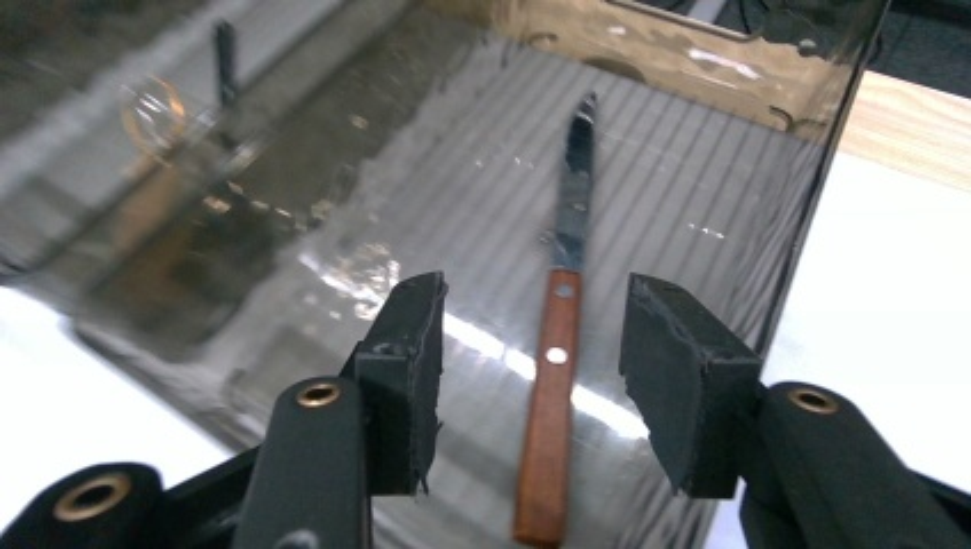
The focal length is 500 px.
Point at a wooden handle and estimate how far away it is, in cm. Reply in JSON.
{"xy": [543, 465], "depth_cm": 17.0}
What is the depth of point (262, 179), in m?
0.189
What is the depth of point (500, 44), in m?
0.278
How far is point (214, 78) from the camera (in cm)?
28.3
